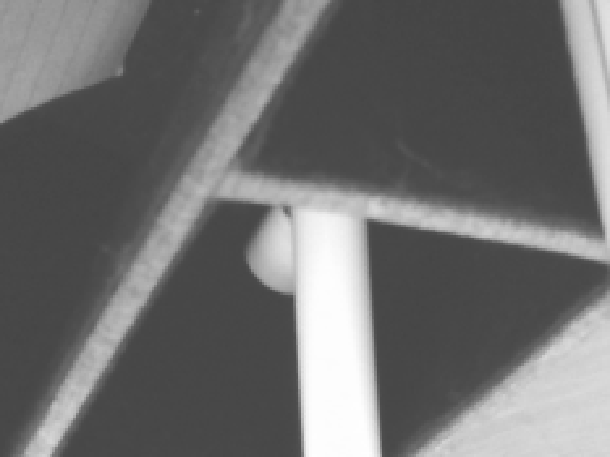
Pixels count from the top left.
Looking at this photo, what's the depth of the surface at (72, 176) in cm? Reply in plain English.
The surface at (72, 176) lies at roughly 22.3 cm from the camera.

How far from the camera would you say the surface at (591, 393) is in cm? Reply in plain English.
In camera coordinates, the surface at (591, 393) has a depth of 28.8 cm.

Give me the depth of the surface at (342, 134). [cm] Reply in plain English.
Relative to the camera, the surface at (342, 134) sits at a depth of 12.4 cm.

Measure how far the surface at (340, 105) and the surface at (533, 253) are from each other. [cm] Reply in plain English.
The distance of the surface at (340, 105) from the surface at (533, 253) is about 6.7 cm.

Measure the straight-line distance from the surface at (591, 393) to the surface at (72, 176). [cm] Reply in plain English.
Measured point to point, the surface at (591, 393) and the surface at (72, 176) are 16.2 cm apart.

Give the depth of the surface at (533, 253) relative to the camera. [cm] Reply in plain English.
As far as I can tell, the surface at (533, 253) is 17.9 cm from the camera.

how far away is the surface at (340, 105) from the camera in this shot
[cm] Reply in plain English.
The distance from the camera to the surface at (340, 105) is 12.6 cm.

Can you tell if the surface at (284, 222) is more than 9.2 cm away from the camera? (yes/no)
yes

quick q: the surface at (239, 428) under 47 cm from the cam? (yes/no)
yes

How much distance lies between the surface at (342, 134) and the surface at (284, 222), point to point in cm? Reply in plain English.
The real-world distance between the surface at (342, 134) and the surface at (284, 222) is approximately 10.1 cm.

